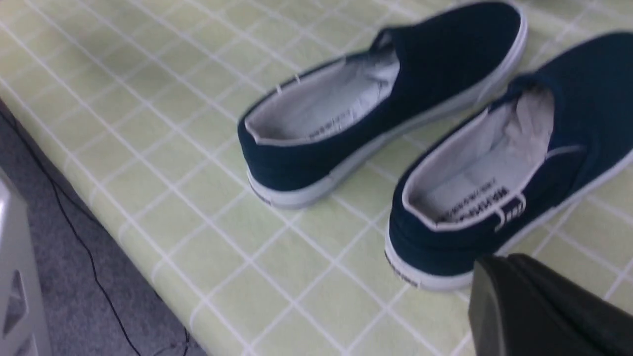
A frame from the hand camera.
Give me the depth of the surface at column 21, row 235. The depth is 41.0 cm.
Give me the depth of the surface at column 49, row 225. The depth is 120.8 cm.
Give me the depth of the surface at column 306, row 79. The depth is 33.1 cm.
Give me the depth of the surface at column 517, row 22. The depth is 36.2 cm.
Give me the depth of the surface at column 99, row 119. The depth is 42.0 cm.
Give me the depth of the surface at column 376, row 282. The depth is 30.5 cm.
